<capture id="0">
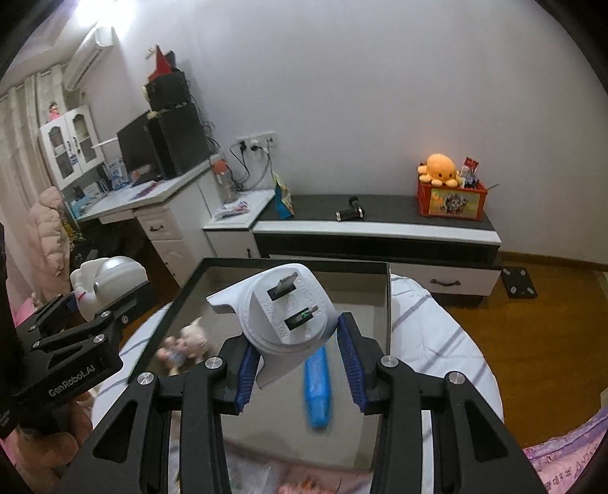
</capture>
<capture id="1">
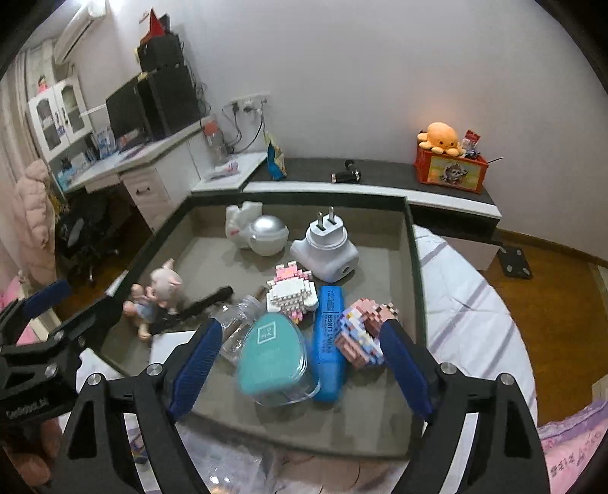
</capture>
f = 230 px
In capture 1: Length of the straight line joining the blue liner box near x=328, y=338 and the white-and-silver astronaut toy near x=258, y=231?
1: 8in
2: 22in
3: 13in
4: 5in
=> 4
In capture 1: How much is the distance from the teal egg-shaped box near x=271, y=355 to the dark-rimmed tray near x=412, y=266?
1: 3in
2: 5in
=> 2
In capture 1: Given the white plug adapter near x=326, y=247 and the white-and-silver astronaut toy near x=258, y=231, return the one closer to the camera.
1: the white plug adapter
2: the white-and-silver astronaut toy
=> 1
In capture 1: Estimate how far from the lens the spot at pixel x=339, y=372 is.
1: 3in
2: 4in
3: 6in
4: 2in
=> 3
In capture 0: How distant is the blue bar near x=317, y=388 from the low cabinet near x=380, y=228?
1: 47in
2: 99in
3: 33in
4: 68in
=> 3
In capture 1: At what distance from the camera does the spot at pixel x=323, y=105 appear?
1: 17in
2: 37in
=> 2
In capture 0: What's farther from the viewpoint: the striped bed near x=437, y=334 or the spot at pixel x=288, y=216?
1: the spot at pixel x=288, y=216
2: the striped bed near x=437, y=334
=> 1
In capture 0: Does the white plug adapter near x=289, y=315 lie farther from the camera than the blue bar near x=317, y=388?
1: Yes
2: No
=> 2
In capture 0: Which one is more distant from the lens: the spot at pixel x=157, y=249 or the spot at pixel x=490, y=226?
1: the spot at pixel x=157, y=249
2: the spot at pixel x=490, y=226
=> 1
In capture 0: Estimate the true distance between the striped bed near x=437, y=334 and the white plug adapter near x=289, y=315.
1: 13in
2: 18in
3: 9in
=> 3
